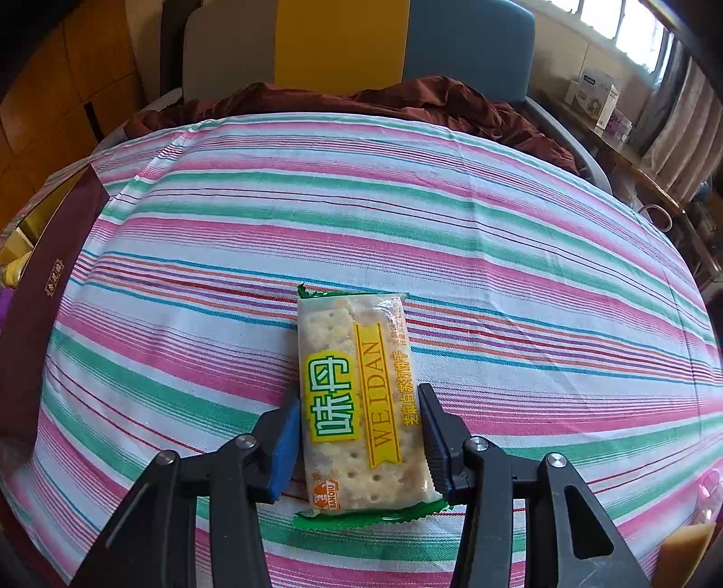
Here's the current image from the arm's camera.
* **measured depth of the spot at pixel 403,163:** 8.6 inches
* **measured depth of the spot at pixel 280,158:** 8.4 inches
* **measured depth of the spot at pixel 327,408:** 4.0 inches
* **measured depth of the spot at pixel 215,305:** 5.5 inches
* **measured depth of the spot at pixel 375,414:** 4.0 inches
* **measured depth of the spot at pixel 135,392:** 4.3 inches
